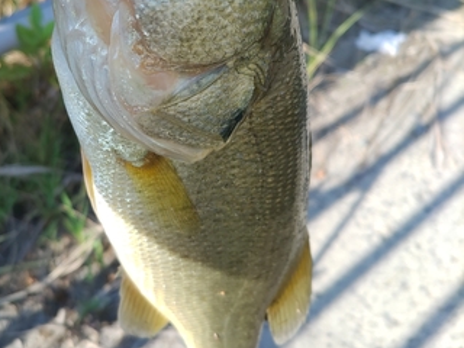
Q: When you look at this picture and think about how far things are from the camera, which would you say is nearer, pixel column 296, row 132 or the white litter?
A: Pixel column 296, row 132
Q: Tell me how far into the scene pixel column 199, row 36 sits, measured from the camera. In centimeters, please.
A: 57.6 cm
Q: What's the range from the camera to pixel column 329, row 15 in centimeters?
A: 127.2 cm
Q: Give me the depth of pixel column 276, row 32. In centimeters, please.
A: 59.8 cm
